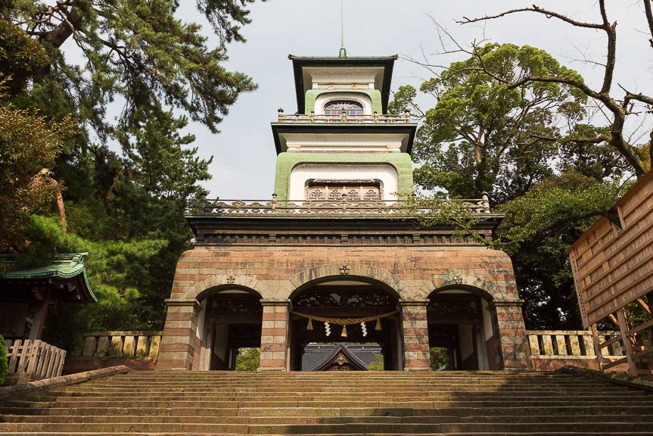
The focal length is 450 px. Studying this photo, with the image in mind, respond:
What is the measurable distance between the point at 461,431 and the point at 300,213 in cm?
1120

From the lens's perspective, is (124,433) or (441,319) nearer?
(124,433)

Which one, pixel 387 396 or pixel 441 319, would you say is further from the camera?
pixel 441 319

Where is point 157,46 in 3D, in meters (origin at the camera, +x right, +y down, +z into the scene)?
(-6.15, -6.27, 16.85)

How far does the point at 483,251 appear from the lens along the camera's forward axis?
49.4 feet

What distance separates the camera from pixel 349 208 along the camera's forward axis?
53.3 feet

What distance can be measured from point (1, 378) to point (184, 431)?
461 centimetres

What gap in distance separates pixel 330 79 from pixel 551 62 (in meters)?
12.8

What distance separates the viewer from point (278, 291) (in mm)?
14649

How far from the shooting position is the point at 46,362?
34.9 ft

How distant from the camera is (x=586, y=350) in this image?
13685mm

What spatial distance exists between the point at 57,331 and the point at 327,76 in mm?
16564

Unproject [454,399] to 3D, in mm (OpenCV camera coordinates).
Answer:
(2250, 3180, 7810)

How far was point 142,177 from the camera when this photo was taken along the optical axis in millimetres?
22567

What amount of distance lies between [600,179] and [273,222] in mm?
18006

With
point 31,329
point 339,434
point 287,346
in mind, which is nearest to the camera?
point 339,434

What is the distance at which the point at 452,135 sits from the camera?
26298 mm

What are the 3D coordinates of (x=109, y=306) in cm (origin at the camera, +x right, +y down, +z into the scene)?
(-748, 307, 1593)

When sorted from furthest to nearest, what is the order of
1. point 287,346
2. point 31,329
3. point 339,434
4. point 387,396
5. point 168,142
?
point 168,142 → point 287,346 → point 31,329 → point 387,396 → point 339,434

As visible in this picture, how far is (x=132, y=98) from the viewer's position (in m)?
19.6

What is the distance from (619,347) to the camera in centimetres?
1387

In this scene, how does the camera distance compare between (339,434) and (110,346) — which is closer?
(339,434)

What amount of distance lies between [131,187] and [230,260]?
7965mm
